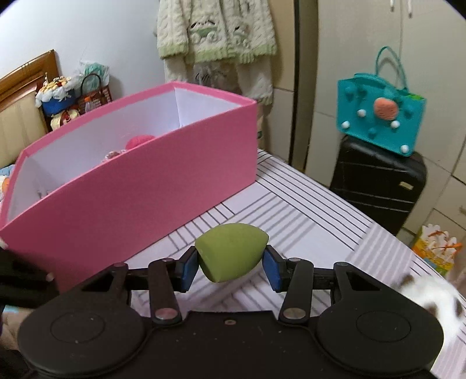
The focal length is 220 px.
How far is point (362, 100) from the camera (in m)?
0.546
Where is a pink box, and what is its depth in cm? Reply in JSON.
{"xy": [75, 215], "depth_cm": 14.3}
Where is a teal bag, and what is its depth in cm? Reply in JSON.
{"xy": [379, 113], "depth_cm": 50.8}
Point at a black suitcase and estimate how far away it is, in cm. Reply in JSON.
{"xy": [384, 183], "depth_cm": 60.2}
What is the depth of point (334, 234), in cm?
22.0
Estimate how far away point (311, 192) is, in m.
0.271
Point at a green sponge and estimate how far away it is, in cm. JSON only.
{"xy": [230, 250], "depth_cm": 12.8}
